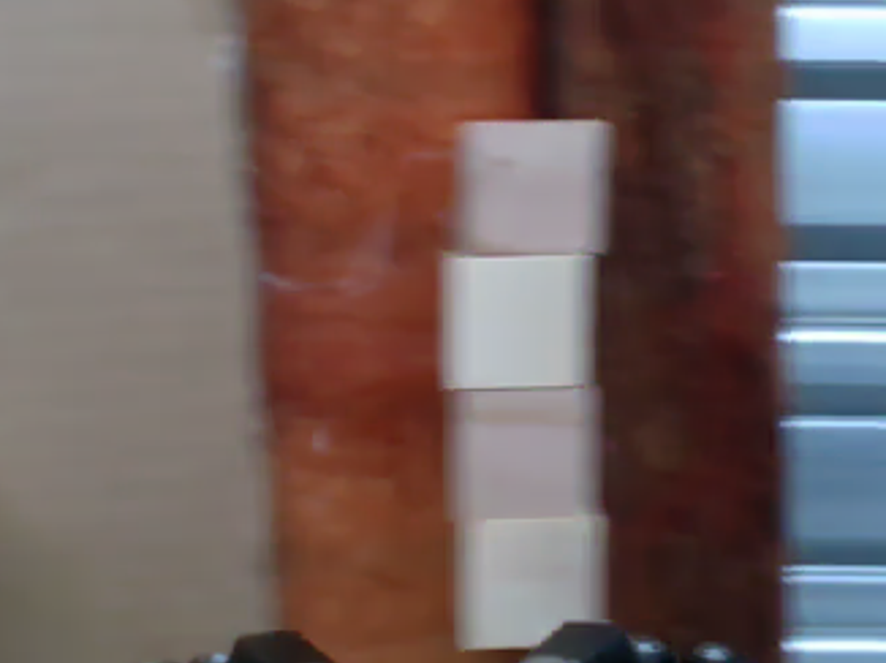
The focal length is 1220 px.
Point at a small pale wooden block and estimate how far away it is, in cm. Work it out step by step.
Pixel: (531, 582)
Endpoints: (457, 582), (601, 582)
Apparent size = 601 − 457 = 144 px
Physical size ≈ 3.3 cm
Depth = focal length × physical size ÷ apparent size = 1220 × 3.3 ÷ 144 = 28.0 cm
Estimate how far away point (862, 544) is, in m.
0.313
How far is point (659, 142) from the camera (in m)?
0.299
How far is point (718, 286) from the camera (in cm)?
30.3
